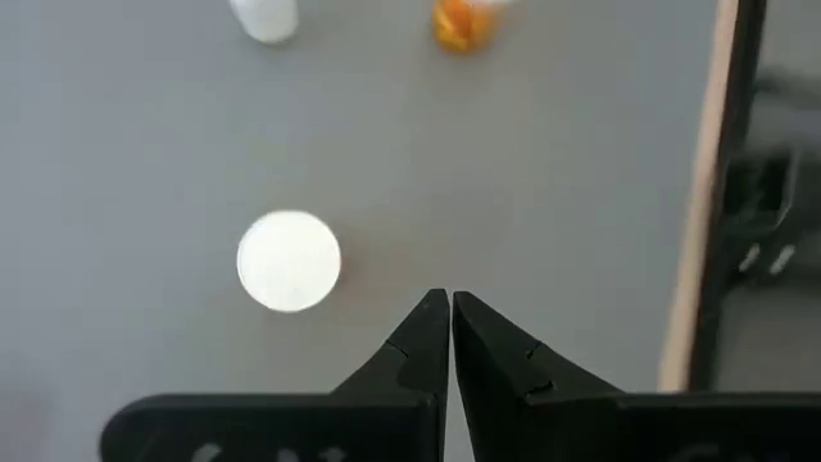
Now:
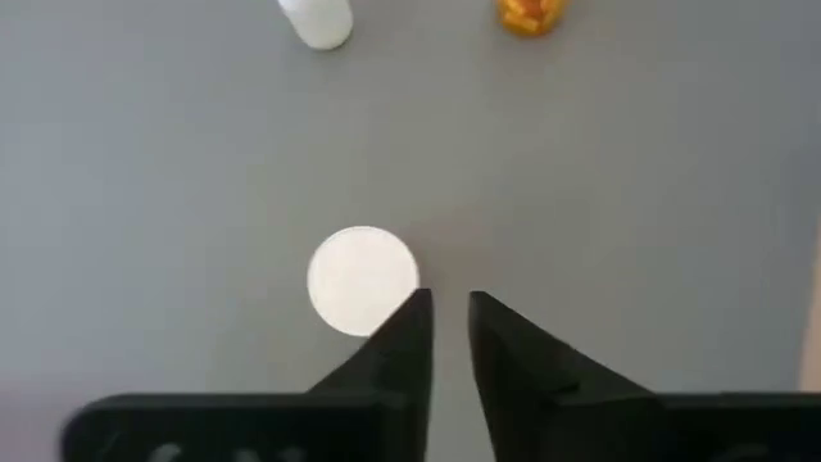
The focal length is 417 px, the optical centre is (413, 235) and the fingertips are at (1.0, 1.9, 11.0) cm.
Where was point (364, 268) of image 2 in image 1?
[292, 248]
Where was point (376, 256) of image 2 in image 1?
[304, 239]
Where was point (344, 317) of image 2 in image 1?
[273, 295]
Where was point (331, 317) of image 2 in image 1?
[260, 295]
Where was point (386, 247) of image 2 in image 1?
[314, 231]
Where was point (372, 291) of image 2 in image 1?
[299, 272]
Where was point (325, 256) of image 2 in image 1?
[255, 236]
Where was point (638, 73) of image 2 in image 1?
[551, 94]
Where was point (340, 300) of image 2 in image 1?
[269, 279]
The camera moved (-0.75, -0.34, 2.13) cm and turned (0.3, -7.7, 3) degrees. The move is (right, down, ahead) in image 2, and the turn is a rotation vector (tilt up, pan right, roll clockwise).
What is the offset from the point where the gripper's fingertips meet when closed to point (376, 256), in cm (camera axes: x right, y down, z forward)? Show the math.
Same point in image 1: (304, 239)
Lens distortion: small, but the parallax is too slight for a reliable depth
Estimated depth ~ 14.7 cm
Right of the camera = (x - centre x) * depth / focal length = (376 - 413) * 14.7 / 417 = -1.3 cm
Down from the camera = (y - centre y) * depth / focal length = (256 - 235) * 14.7 / 417 = 0.7 cm
Offset = (right, down, depth) - fingertips = (-1.3, 0.7, 14.7) - (1.0, 1.9, 11.0) = (-2.3, -1.2, 3.7) cm
Between the fingers? no
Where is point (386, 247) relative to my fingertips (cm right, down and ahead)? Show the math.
Same point in image 1: (314, 231)
Lens distortion: small, but the parallax is too slight for a reliable depth
Estimated depth ~ 14.7 cm
Right of the camera = (x - centre x) * depth / focal length = (386 - 413) * 14.7 / 417 = -1.0 cm
Down from the camera = (y - centre y) * depth / focal length = (247 - 235) * 14.7 / 417 = 0.4 cm
Offset = (right, down, depth) - fingertips = (-1.0, 0.4, 14.7) - (1.0, 1.9, 11.0) = (-2.0, -1.5, 3.7) cm
Between the fingers? no
